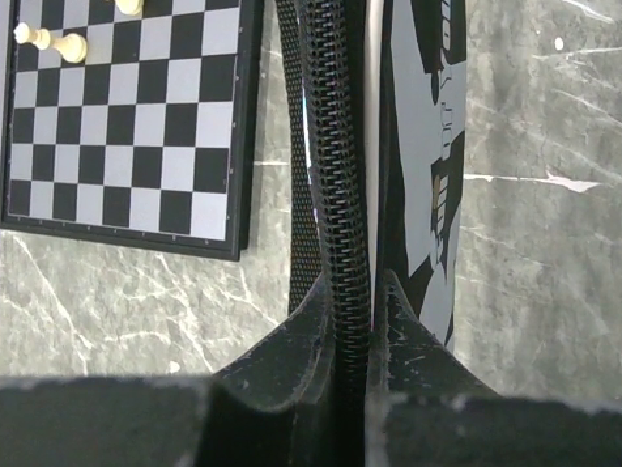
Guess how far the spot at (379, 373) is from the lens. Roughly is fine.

~0.08 metres

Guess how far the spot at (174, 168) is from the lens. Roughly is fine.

~0.48 metres

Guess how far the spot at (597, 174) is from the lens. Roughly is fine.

~0.31 metres

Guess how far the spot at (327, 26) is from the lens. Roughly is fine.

~0.10 metres

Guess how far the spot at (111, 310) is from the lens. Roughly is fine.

~0.55 metres

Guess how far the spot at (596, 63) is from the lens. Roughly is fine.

~0.31 metres

